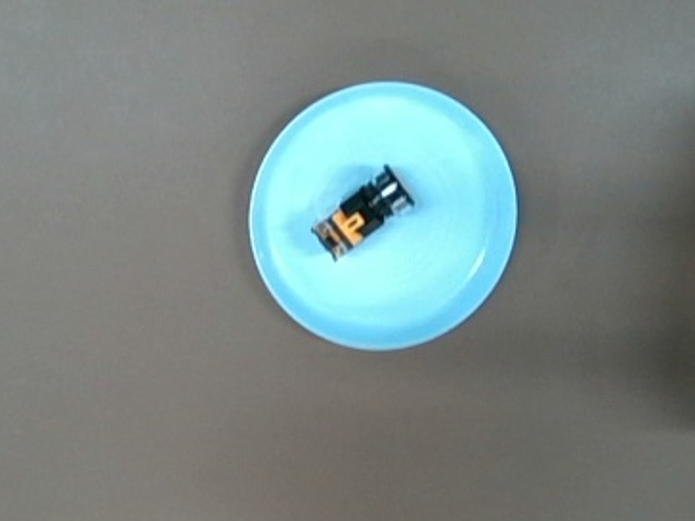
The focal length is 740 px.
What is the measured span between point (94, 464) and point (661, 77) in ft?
1.659

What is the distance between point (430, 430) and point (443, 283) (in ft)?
0.389

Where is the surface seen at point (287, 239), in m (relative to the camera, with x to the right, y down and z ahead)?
(-0.044, -0.015, 0.540)

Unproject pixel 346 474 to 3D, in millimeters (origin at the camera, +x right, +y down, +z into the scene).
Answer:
(-1, 171, 581)

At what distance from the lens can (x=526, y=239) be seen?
55.7 centimetres

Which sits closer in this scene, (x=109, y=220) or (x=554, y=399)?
(x=109, y=220)

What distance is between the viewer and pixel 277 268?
1.775ft

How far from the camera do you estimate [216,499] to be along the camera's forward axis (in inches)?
22.76

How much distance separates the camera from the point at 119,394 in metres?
0.557

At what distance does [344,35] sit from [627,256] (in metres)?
0.258

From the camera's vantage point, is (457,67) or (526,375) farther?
(526,375)

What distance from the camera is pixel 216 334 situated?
0.554 metres

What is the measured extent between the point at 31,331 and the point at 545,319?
0.389 m

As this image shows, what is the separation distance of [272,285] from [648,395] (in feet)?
0.989

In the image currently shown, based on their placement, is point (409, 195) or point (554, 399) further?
point (554, 399)

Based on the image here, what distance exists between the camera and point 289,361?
22.12 inches

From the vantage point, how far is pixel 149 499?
0.575 meters

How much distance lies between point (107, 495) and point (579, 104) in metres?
0.463

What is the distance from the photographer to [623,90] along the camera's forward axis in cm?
54.2

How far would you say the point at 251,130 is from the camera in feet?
1.740

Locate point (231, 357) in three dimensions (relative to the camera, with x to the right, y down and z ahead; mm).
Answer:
(-89, 75, 558)
